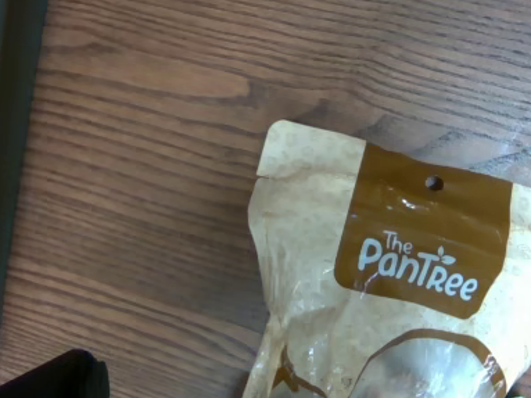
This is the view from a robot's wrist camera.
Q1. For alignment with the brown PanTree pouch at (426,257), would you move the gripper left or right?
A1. right

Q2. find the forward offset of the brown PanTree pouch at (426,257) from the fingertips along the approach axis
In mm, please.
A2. about 86 millimeters

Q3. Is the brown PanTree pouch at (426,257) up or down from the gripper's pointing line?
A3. down

